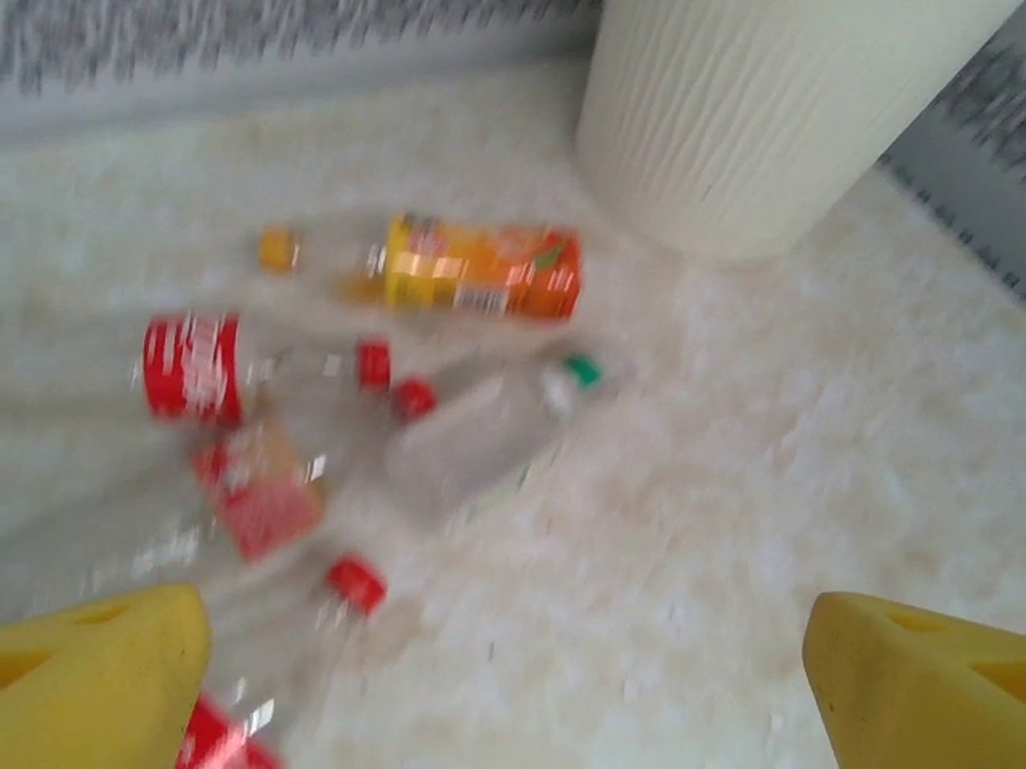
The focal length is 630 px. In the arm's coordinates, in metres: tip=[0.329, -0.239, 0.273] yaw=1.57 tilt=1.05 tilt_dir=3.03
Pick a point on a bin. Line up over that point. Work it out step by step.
Bin: at (754, 112)
Spot straight below the gripper: (404, 748)
Gap right in the picture ≈ 0.170 m
Gap up in the picture ≈ 0.329 m
Picture right, in the arm's axes = (cos(yaw), sin(yaw)) = (cos(1.57), sin(1.57)) = (0.001, 1.000)
Picture up, in the arm's axes = (-sin(yaw), cos(yaw)) = (-1.000, 0.001)
Move = gap right · picture right + gap up · picture up = 0.170 · (0.001, 1.000) + 0.329 · (-1.000, 0.001) = (-0.329, 0.170) m
Goal = tip + move = (0.329, -0.239) + (-0.329, 0.170) = (0.000, -0.069) m
Distance to move = √((-0.329)² + 0.170²) = 0.370 m
Lined up already (within 0.02 m)? 0.370 ≥ 0.02, so no
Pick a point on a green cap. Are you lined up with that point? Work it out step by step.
Green cap: at (584, 370)
Spot straight below the gripper: (404, 748)
Gap right in the picture ≈ 0.085 m
Gap up in the picture ≈ 0.196 m
Picture right, in the arm's axes = (cos(yaw), sin(yaw)) = (cos(1.57), sin(1.57)) = (0.001, 1.000)
Picture up, in the arm's axes = (-sin(yaw), cos(yaw)) = (-1.000, 0.001)
Move = gap right · picture right + gap up · picture up = 0.085 · (0.001, 1.000) + 0.196 · (-1.000, 0.001) = (-0.196, 0.085) m
Goal = tip + move = (0.329, -0.239) + (-0.196, 0.085) = (0.133, -0.154) m
Distance to move = √((-0.196)² + 0.085²) = 0.214 m
Lined up (within 0.02 m)? 0.214 ≥ 0.02, so no
